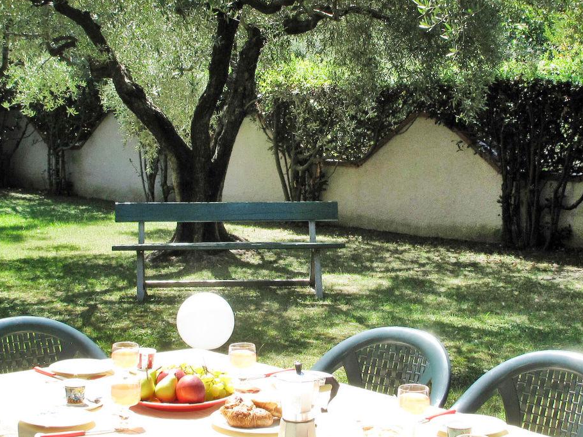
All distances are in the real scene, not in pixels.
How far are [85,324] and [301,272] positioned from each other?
10.7 feet

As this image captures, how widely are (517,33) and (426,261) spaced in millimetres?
3721

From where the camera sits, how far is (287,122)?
14.7m

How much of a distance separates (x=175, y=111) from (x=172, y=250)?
4.32 metres

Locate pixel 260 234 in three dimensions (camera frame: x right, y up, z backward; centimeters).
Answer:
(-44, -21, -1331)

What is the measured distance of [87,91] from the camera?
18122 millimetres

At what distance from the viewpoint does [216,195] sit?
11628 mm

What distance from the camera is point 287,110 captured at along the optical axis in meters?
14.6

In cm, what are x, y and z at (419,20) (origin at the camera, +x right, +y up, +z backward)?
(134, 209, -998)

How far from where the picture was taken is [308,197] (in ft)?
47.8

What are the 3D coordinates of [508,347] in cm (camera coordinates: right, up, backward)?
(155, -92, -686)

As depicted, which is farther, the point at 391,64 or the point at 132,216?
the point at 391,64

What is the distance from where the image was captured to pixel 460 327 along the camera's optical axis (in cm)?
754

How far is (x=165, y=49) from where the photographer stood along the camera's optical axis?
12.4m

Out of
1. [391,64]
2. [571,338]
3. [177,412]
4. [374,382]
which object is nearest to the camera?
[177,412]

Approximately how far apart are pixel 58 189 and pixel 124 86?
871 centimetres

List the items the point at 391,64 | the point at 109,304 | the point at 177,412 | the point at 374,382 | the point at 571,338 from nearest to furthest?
the point at 177,412 → the point at 374,382 → the point at 571,338 → the point at 109,304 → the point at 391,64

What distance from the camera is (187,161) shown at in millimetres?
11316

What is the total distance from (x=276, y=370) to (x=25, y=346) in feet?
4.05

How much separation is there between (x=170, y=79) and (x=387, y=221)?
372 cm

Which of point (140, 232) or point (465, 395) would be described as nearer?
point (465, 395)

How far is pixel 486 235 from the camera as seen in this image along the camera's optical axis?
12586mm

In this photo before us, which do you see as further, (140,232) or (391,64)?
(391,64)
